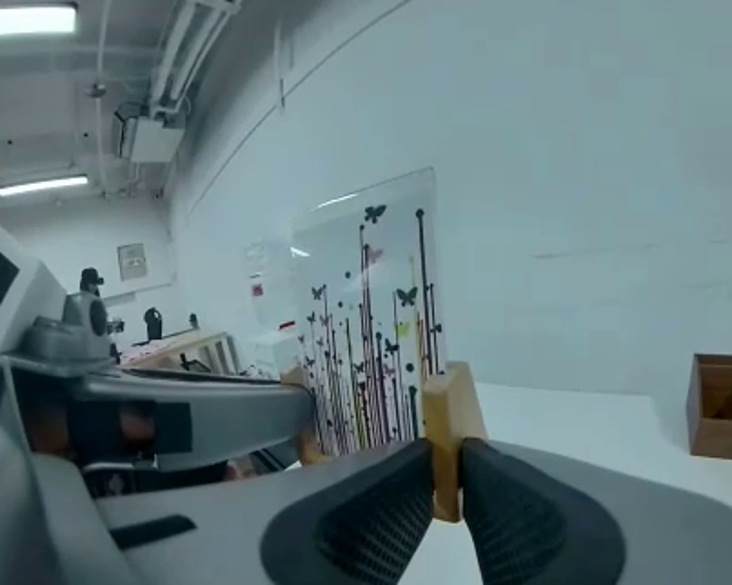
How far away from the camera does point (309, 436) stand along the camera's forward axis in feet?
0.507

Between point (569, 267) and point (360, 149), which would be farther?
point (360, 149)

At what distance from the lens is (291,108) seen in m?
1.384

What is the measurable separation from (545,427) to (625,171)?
0.637m

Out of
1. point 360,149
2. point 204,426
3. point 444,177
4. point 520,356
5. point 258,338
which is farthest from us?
point 258,338

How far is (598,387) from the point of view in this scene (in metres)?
0.561

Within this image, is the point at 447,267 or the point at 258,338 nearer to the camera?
the point at 447,267

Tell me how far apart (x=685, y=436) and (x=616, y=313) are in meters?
0.370

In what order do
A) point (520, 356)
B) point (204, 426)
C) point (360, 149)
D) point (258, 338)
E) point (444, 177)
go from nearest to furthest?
point (204, 426), point (520, 356), point (444, 177), point (360, 149), point (258, 338)

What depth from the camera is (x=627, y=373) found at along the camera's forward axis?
498 millimetres

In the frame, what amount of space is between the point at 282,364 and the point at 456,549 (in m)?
1.208

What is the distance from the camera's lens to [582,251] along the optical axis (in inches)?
21.90

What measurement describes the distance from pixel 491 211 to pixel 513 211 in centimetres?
6.8

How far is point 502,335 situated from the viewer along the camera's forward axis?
2.515 feet

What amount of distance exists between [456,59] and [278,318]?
1326mm

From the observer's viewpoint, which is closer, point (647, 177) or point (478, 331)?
point (647, 177)

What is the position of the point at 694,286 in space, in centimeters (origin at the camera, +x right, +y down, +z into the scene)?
(75.7, -2.4, 35.0)

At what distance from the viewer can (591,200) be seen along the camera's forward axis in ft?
1.696

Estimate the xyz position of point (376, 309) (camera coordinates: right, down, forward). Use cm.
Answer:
(0.5, 0.8, 12.3)

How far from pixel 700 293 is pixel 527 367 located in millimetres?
533

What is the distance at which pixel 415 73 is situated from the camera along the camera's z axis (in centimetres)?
82.1

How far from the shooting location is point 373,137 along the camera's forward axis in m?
1.005

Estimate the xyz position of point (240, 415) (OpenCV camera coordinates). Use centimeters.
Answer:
(-5.5, 5.0, 11.2)
